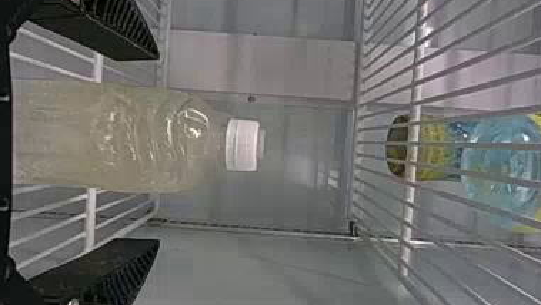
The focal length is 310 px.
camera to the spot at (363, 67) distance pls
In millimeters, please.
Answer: ~422 millimeters
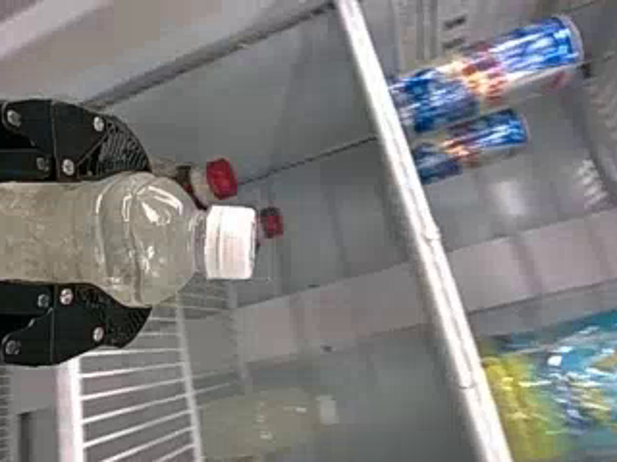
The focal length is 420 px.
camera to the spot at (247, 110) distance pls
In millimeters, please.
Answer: ~499 millimeters
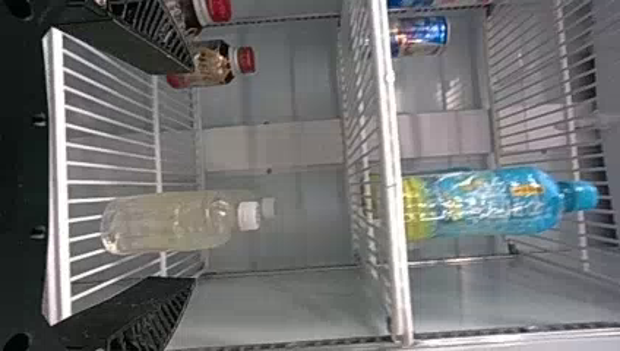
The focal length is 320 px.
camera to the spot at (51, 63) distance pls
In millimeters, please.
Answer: ~264 millimeters
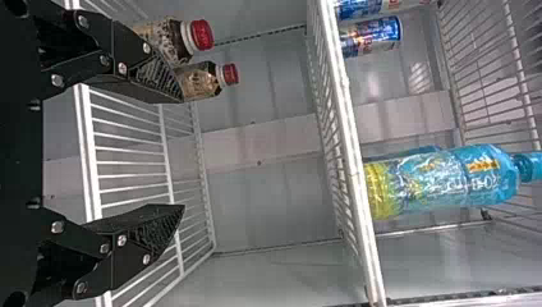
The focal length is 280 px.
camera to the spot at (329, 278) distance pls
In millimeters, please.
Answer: ~390 millimeters
